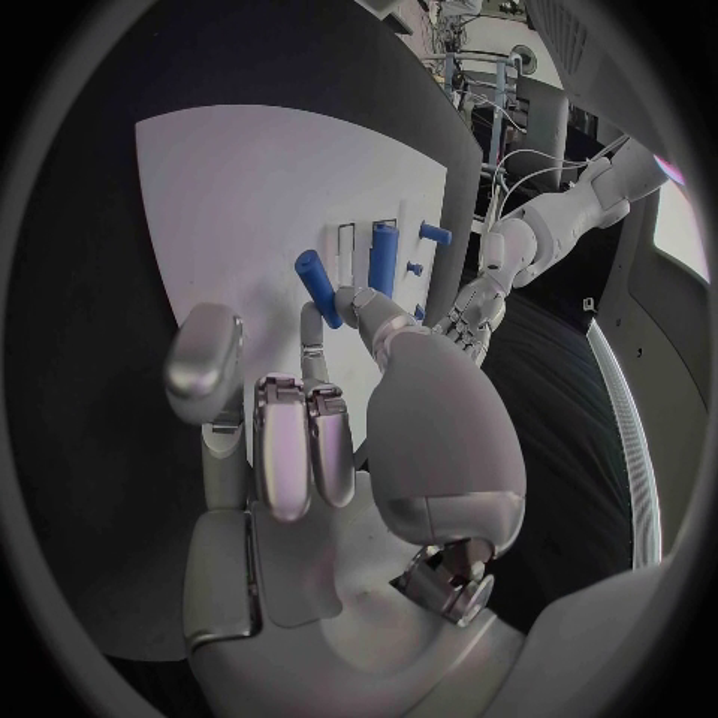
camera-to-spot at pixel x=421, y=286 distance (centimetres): 34
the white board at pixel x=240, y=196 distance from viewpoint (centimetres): 9
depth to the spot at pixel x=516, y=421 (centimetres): 88
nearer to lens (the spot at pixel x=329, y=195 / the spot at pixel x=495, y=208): spot at pixel x=329, y=195
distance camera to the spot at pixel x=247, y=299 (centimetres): 12
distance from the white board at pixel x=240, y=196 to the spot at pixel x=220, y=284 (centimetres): 4
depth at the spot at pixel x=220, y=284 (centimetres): 10
